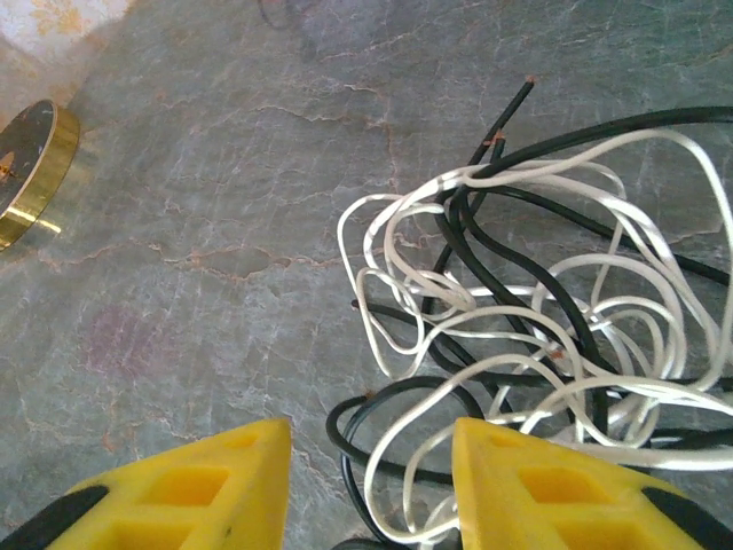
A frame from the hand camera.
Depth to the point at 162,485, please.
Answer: 3 in
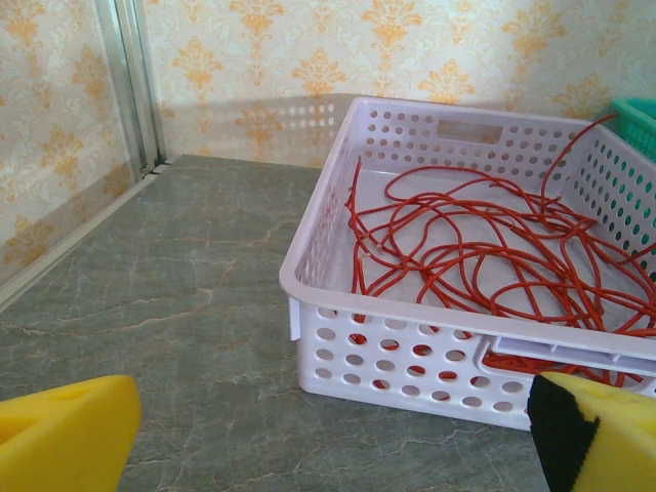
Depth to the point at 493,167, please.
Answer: 17 in
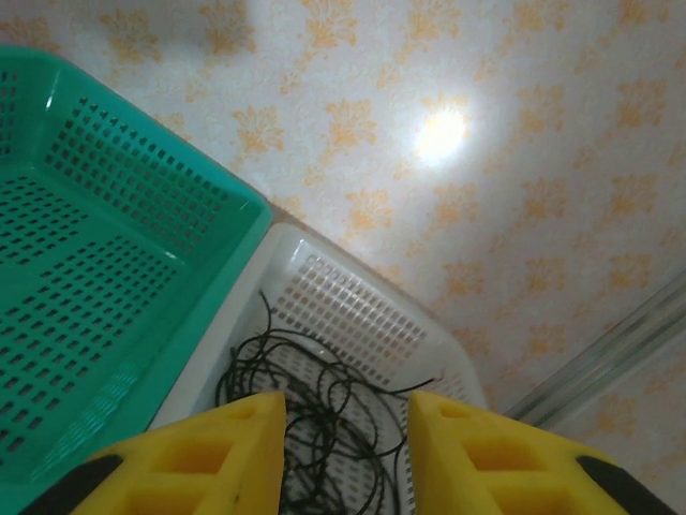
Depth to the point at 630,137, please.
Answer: 17 in
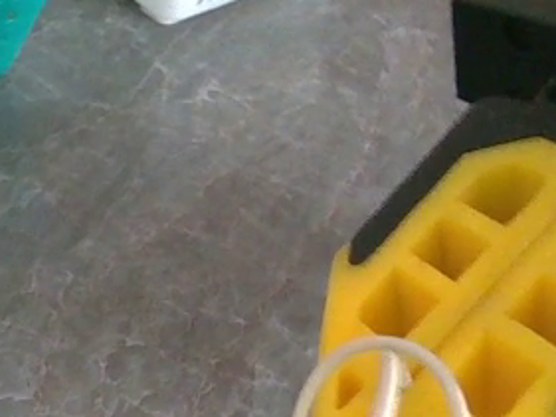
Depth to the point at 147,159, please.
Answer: 14 in
